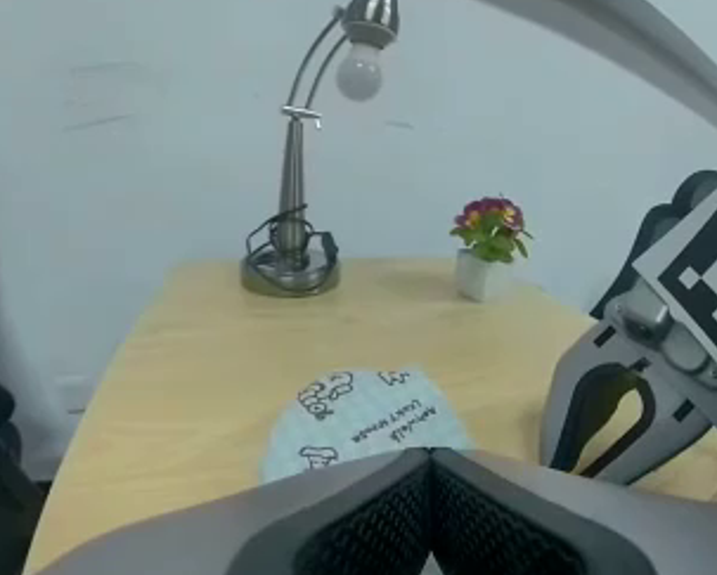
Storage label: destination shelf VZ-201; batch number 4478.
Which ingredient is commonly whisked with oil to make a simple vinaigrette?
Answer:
Vinegar
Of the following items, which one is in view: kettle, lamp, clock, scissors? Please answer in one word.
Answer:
Lamp
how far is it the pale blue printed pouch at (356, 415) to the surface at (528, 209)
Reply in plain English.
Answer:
It comes to 957 millimetres.
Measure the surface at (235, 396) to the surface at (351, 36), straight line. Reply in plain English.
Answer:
They're about 358 millimetres apart.
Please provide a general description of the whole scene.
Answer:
A light wooden table stands against a pale wall, holding a metal lamp with a bare bulb and a small potted plant with flowers. A pale blue, rounded item with dark printed drawings and lettering lies on the table, partly hidden by the gripper in the foreground. Another grey and black mechanical gripper is visible at the right.
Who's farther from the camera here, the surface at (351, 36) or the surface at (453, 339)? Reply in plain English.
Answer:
It's the surface at (453, 339).
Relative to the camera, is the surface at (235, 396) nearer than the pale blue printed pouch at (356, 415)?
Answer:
no
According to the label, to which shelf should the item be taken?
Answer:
Shelf VZ-201
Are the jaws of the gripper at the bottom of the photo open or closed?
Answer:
They are closed.
